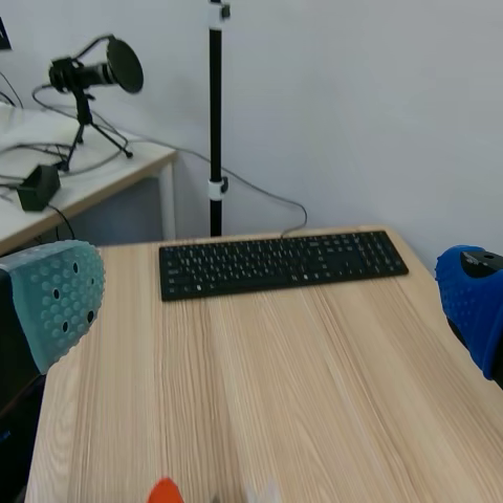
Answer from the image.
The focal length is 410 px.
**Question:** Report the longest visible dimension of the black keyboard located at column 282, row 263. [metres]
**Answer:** 0.407 metres.

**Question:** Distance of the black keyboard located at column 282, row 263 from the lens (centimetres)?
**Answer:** 68.3 centimetres.

